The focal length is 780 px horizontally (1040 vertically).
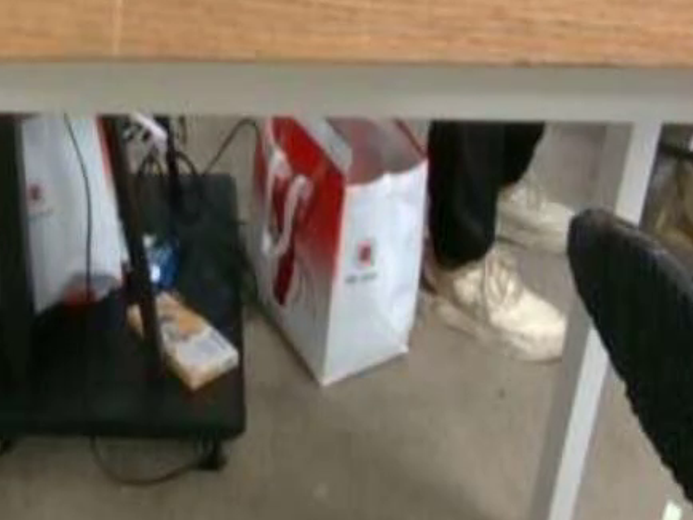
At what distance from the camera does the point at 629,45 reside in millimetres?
221

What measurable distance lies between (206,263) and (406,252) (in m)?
0.37

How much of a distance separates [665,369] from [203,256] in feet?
4.54

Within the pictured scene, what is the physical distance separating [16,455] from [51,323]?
0.18 meters

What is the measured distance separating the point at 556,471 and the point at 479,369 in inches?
15.23

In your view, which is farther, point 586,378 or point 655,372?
point 586,378

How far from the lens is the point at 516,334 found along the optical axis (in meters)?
1.52

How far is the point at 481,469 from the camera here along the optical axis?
1.30 metres

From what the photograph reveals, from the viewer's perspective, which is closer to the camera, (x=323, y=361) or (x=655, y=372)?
(x=655, y=372)

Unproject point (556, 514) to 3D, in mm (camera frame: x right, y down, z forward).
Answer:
(264, 249, 1114)

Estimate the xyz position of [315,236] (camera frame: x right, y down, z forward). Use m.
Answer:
(-0.058, -0.028, 1.357)

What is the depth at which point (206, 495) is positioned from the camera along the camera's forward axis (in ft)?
3.84

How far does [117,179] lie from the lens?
1.13m

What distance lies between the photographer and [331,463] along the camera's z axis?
4.142 feet

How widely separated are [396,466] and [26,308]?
0.61 metres

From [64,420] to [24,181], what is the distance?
0.28m

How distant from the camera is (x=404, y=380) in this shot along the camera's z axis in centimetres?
143.0

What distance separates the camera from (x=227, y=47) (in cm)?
20.4

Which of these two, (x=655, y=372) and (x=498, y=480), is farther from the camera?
(x=498, y=480)

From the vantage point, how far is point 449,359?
1.49 meters

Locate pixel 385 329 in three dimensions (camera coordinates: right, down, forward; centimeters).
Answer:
(6.1, 9.3, 143.4)
